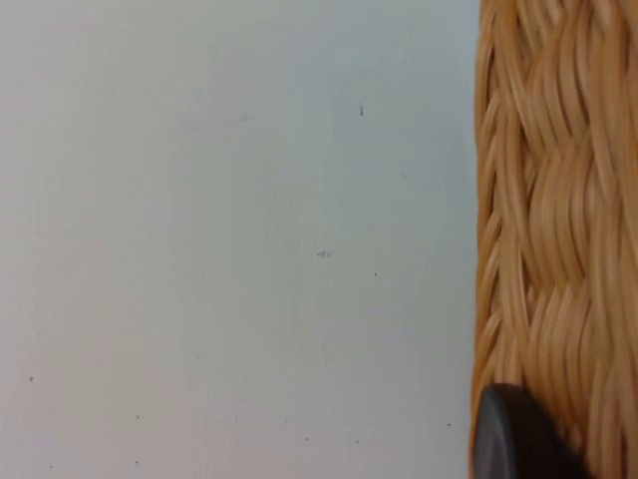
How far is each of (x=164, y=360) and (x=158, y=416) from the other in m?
0.021

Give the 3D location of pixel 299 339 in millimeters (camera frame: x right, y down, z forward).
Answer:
(-9, 35, 239)

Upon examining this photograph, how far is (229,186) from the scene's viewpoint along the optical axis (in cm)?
25.8

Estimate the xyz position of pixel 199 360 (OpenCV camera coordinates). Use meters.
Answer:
(-0.049, 0.044, 0.243)

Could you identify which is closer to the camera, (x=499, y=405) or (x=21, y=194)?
(x=499, y=405)

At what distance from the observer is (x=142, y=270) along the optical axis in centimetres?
24.2

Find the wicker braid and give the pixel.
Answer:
(558, 229)

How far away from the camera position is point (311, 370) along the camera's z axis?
0.777ft

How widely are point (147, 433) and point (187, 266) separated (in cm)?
6.6

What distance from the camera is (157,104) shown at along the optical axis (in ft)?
0.850

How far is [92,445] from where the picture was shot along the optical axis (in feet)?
0.726

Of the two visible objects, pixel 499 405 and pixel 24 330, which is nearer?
pixel 499 405

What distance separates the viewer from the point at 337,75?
259 mm

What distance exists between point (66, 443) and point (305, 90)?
0.164m

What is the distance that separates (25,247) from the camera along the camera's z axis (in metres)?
0.225

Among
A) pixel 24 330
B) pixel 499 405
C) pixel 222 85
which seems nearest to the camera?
pixel 499 405

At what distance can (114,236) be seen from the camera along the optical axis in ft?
0.788

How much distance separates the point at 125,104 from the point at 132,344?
0.098 m
